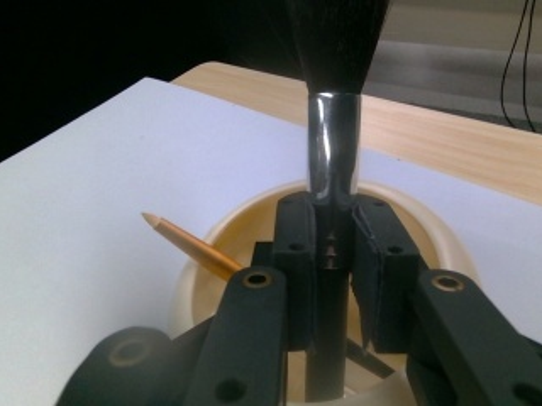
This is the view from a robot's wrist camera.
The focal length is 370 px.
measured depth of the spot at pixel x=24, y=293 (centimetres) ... 28.0
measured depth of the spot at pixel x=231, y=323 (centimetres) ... 5.9
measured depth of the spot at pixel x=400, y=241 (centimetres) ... 7.6
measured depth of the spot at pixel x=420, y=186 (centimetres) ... 25.8
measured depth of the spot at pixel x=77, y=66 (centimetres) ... 78.2
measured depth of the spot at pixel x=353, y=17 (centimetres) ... 7.7
